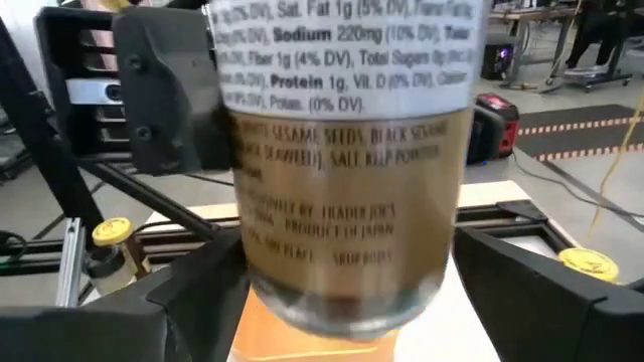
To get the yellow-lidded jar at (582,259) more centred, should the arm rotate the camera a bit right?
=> Yes
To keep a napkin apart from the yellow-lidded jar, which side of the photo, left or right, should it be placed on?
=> Left
